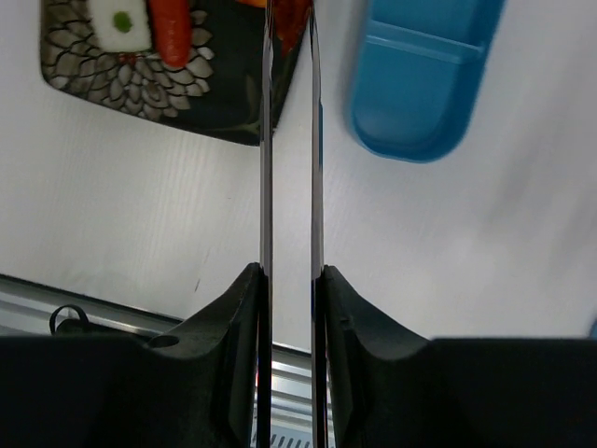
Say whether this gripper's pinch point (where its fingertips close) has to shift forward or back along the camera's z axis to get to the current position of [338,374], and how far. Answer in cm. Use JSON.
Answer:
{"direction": "back", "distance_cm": 5.9}

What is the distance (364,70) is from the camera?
314mm

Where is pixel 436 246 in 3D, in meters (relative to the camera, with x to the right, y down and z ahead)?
(0.141, 0.020, 0.375)

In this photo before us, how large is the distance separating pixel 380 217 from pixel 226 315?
289 millimetres

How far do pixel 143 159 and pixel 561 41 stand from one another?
0.388 metres

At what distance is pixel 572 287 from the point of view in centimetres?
39.8

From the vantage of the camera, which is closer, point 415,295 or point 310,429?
point 415,295

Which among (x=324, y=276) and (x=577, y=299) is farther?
(x=577, y=299)

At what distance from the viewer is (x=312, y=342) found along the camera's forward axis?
402mm

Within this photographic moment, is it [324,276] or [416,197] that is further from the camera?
[416,197]

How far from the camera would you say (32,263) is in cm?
35.7

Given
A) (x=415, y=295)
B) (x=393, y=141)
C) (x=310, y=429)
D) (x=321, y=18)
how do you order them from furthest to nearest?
(x=310, y=429) → (x=415, y=295) → (x=393, y=141) → (x=321, y=18)

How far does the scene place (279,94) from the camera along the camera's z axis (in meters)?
0.300

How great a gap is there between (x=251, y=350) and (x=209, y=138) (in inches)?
10.58

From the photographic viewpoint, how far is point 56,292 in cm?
37.0

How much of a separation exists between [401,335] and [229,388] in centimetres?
3.8

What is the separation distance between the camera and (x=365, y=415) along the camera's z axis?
63 mm

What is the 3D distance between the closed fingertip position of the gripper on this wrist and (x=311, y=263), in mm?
216

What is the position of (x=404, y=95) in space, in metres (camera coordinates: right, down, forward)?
(0.093, -0.118, 0.323)

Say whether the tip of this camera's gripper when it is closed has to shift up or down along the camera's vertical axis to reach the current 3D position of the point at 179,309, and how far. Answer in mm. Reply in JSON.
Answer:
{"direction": "down", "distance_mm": 67}

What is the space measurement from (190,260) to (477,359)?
1.166 ft

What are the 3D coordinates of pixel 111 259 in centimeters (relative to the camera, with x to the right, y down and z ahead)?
(-18.8, 3.2, 36.0)

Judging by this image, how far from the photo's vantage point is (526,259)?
385 millimetres

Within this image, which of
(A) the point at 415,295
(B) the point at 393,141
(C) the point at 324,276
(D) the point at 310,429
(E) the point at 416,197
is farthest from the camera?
(D) the point at 310,429

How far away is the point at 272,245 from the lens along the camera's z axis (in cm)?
36.4

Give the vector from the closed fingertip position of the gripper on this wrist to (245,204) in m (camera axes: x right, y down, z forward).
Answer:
(-0.050, -0.041, 0.201)

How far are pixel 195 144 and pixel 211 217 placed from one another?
71mm
